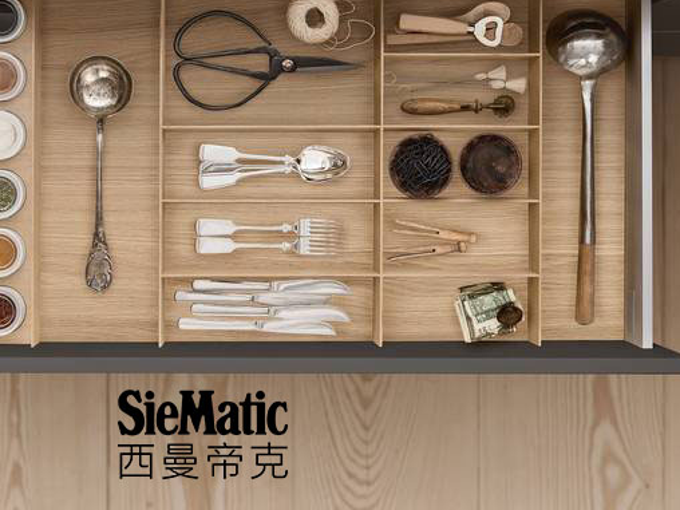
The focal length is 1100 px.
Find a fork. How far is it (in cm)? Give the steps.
Pixel: (283, 245)
Edges: (196, 245), (337, 246)
Apparent span = √((337 - 196)² + (246 - 245)²) = 141 px
Real span ≈ 19.2 cm
Distance = focal length × real span / apparent span = 1100 × 19.2 / 141 = 149.8 cm
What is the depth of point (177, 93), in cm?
150.0
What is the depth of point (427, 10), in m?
1.500
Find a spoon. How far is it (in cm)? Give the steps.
Pixel: (585, 62)
Edges: (585, 321), (588, 11)
Apparent span = √((588 - 585)² + (321 - 11)²) = 310 px
Real span ≈ 41.2 cm
Distance = focal length × real span / apparent span = 1100 × 41.2 / 310 = 146.2 cm
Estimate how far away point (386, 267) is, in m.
1.496
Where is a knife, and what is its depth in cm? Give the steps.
Pixel: (257, 325)
Edges: (178, 323), (333, 328)
Apparent span = √((333 - 178)² + (328 - 323)²) = 155 px
Real span ≈ 20.9 cm
Distance = focal length × real span / apparent span = 1100 × 20.9 / 155 = 148.3 cm
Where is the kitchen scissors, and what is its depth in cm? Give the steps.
Pixel: (257, 51)
Edges: (174, 52), (359, 66)
Apparent span = √((359 - 174)² + (66 - 52)²) = 186 px
Real span ≈ 25.1 cm
Distance = focal length × real span / apparent span = 1100 × 25.1 / 186 = 148.4 cm
